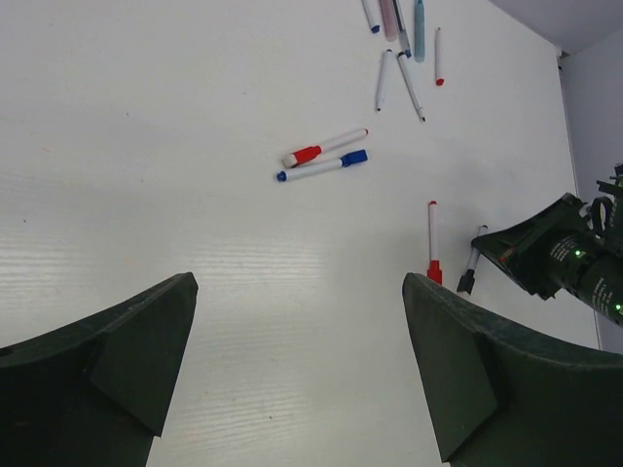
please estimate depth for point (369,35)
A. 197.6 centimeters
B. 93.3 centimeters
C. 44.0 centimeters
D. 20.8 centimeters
C.
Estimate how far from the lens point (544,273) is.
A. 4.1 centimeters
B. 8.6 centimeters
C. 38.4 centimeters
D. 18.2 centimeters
C.
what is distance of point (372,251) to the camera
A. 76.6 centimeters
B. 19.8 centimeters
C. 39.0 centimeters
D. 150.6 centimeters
C.
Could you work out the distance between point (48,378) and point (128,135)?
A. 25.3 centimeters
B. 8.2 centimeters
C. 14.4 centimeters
A.
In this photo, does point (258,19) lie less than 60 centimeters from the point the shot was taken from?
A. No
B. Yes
B.
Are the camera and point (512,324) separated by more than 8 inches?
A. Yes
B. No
B.
